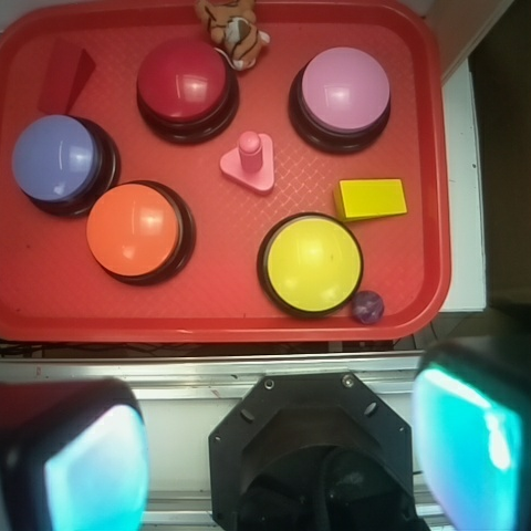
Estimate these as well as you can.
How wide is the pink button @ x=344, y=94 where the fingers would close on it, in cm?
7.3cm.

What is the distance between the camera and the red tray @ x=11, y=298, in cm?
29.6cm.

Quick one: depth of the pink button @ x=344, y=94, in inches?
11.0in.

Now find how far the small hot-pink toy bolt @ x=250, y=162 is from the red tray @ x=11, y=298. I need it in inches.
9.1in.

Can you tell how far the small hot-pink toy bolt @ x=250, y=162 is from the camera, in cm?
26.9cm.

